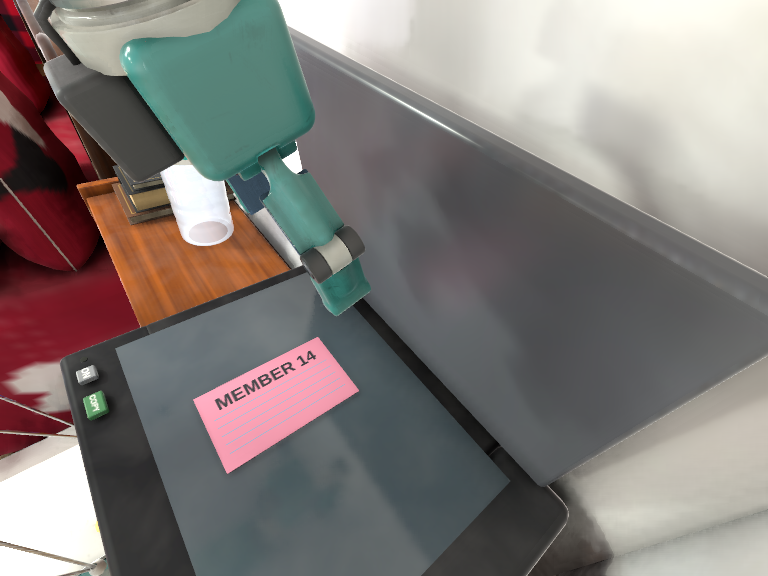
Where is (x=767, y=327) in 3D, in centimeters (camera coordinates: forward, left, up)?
(11.4, -12.0, -1.2)

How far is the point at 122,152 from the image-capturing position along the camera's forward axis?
128 millimetres

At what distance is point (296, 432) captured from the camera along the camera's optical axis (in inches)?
12.44

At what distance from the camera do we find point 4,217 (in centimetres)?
79.7

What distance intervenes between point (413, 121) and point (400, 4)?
141 millimetres

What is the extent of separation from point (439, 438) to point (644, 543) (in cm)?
17.1

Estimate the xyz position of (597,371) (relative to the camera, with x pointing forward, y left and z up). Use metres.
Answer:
(0.182, -0.107, -0.042)

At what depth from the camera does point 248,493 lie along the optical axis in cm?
28.0

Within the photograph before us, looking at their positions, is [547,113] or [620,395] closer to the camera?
[620,395]

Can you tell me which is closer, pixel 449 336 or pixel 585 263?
pixel 585 263

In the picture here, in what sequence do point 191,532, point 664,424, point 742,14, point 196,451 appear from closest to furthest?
point 742,14 → point 664,424 → point 191,532 → point 196,451

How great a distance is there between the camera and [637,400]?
0.17m

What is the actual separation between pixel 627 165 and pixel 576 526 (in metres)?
0.32

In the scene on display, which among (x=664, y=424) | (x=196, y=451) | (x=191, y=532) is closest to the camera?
(x=664, y=424)

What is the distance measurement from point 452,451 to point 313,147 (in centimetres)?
29.5

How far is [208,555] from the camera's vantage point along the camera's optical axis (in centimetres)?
25.1

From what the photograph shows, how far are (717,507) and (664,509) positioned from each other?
37 millimetres

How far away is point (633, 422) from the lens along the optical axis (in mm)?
180

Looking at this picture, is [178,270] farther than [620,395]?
Yes

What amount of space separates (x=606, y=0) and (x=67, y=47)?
22.6 centimetres

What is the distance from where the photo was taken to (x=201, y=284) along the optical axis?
60.0 cm

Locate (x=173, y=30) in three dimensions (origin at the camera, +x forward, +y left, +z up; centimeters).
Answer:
(10.2, 5.9, 7.2)

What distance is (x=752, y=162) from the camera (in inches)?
6.27
